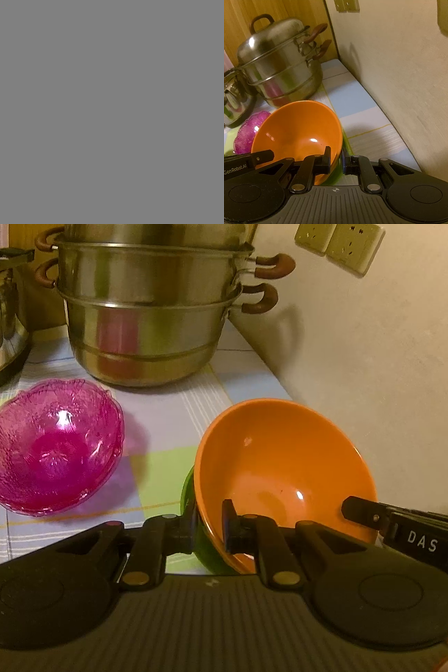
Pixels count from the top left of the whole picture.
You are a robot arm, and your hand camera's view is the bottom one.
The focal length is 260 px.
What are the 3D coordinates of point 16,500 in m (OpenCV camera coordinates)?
(-0.207, 0.054, 0.191)

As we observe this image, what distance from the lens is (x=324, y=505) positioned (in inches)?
8.47

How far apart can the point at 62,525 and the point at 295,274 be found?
527 millimetres

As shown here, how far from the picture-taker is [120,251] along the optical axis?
195 mm

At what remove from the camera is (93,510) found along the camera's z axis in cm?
25.3

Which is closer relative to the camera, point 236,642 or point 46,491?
point 236,642

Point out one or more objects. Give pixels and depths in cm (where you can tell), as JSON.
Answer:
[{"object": "green bowl", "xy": [187, 496]}, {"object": "steamer pot", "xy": [150, 310], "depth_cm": 26.0}, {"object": "orange bowl", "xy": [280, 466], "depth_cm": 23.0}, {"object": "pink glass bowl", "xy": [51, 445]}, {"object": "cream wall", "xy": [391, 368], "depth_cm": 27.7}]

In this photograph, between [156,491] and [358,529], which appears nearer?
[358,529]

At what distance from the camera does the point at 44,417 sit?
27.3 centimetres

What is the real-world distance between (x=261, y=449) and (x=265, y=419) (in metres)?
0.028

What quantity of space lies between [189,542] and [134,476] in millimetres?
215

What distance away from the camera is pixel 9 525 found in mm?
207

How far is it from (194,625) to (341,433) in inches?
7.73

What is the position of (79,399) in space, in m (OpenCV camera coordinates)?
(-0.182, -0.062, 0.285)

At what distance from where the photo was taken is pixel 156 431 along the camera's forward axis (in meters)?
0.338

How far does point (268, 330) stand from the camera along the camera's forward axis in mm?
486

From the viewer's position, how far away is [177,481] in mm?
302
